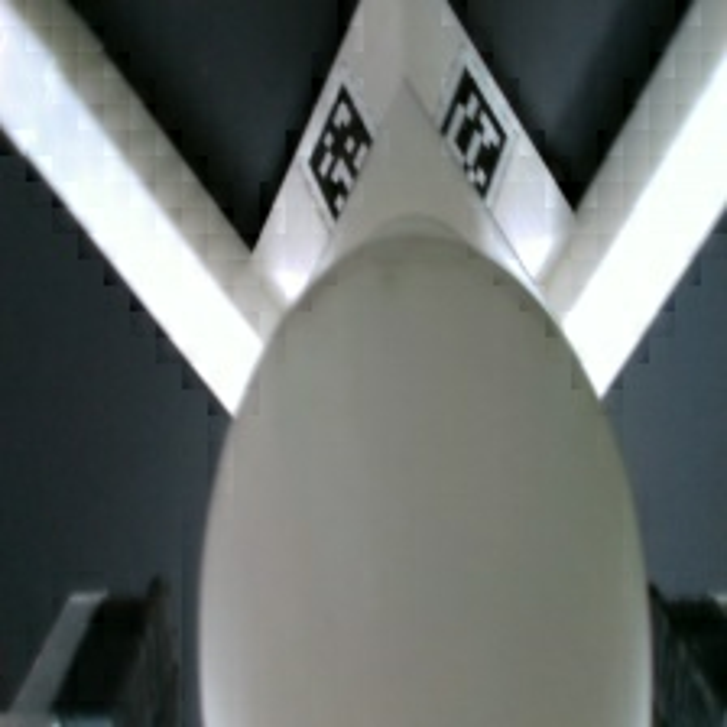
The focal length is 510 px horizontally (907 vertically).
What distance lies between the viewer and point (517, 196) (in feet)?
0.568

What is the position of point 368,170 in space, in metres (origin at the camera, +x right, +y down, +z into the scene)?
(0.000, -0.026, 0.127)

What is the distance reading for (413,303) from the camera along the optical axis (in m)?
0.064

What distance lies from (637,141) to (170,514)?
0.202 metres

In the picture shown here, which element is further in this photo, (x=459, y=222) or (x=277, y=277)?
(x=277, y=277)

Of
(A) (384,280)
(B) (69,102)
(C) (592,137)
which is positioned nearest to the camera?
(A) (384,280)

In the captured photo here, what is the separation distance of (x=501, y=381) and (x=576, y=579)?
0.054 feet

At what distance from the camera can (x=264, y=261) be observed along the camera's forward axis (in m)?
0.189

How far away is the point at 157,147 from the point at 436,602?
0.155 metres

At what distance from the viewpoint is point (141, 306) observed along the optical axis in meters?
0.206

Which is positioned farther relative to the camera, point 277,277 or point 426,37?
point 277,277

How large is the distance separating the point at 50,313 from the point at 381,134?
0.157 meters

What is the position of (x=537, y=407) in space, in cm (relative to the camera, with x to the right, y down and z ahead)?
(2.1, 0.3, 6.3)

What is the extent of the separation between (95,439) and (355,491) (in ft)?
0.640

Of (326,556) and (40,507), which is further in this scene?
(40,507)

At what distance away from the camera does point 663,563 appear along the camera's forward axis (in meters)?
0.220

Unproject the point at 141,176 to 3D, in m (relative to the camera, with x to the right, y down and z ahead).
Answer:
(-0.073, -0.033, 0.165)

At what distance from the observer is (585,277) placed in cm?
16.6

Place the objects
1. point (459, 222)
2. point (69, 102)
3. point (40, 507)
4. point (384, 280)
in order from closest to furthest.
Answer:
point (384, 280) → point (459, 222) → point (69, 102) → point (40, 507)

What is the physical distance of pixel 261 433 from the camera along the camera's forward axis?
67 mm

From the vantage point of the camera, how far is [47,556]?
236 mm

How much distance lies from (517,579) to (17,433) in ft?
0.763

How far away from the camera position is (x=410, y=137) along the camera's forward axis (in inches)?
4.93
